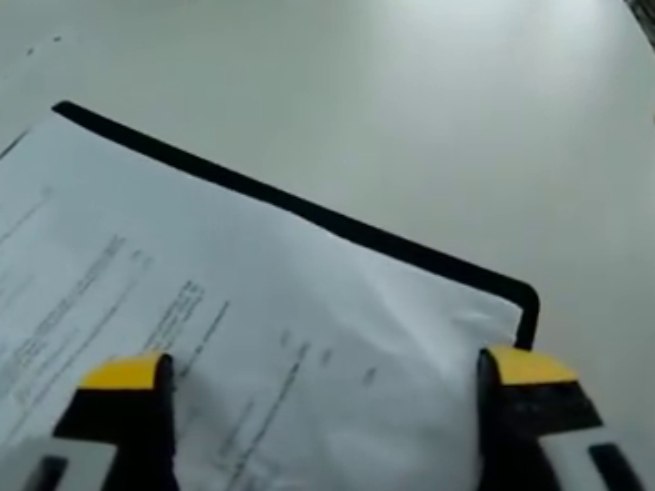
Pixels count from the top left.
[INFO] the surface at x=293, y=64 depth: 0.24 m.
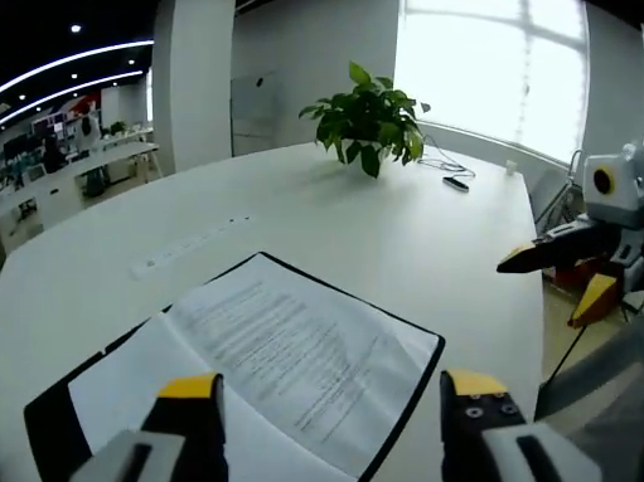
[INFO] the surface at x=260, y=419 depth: 0.19 m.
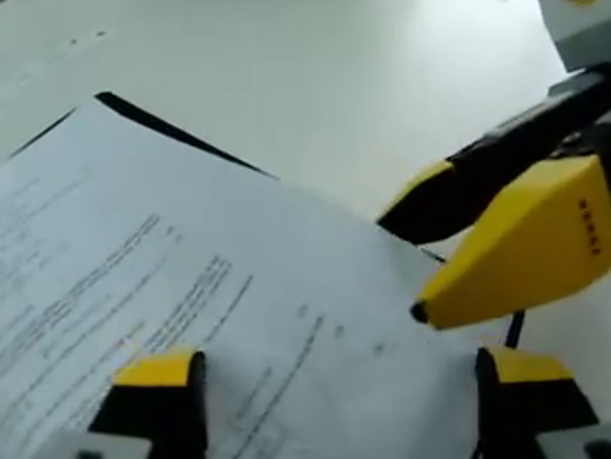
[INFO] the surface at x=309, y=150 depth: 0.22 m.
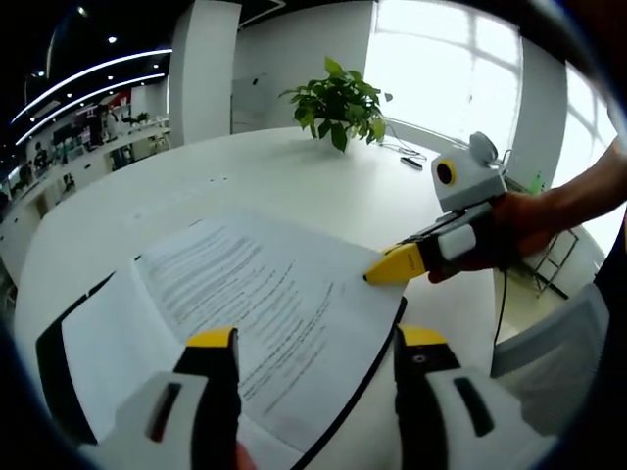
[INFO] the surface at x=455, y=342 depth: 0.17 m.
